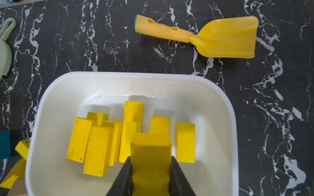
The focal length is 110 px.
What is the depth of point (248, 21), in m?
0.175
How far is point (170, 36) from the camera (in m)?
0.194
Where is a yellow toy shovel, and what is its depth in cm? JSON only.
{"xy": [221, 37], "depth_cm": 19.0}
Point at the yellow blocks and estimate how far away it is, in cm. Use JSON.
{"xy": [96, 149], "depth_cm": 15.2}
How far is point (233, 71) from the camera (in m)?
0.191
